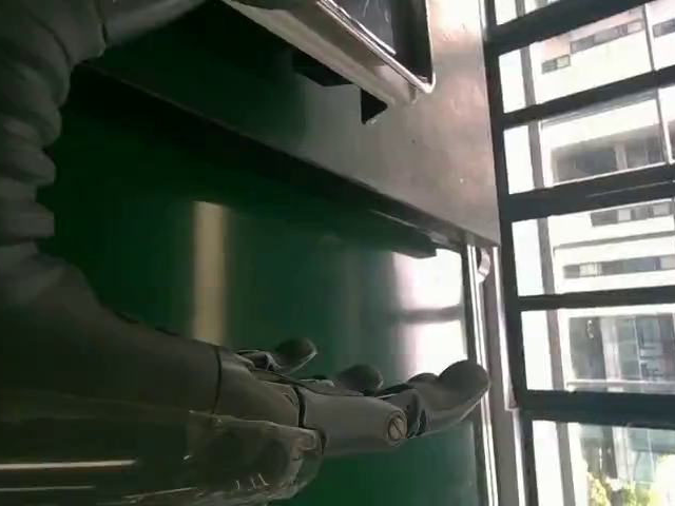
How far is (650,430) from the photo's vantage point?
7.094ft

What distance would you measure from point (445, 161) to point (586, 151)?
2.436m

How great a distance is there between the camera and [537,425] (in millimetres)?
2453

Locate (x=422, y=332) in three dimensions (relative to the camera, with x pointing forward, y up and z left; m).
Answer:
(0.588, -0.104, -0.112)

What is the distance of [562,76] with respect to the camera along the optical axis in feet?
8.745

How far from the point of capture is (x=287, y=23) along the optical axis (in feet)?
0.781

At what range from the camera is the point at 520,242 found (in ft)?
8.741

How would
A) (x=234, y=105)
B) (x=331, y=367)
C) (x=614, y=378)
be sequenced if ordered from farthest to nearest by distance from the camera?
(x=614, y=378) → (x=331, y=367) → (x=234, y=105)

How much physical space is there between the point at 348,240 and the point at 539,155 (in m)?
2.598

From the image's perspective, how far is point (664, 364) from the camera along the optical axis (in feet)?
7.150

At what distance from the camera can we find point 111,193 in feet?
0.907

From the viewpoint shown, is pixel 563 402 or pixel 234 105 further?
pixel 563 402

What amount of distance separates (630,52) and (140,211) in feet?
9.935

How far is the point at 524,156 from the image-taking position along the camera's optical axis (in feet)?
8.980

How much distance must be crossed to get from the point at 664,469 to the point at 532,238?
134.4 cm

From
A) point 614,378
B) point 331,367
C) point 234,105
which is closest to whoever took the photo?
point 234,105

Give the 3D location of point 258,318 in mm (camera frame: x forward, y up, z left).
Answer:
(361, -52, 60)

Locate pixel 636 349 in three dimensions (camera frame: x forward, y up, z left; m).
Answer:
(2.265, -0.504, -1.562)

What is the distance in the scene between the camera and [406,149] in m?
0.471

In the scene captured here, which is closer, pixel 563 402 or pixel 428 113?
pixel 428 113

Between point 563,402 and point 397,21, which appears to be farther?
point 563,402

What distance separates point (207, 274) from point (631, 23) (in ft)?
10.127

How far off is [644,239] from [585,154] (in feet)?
1.921
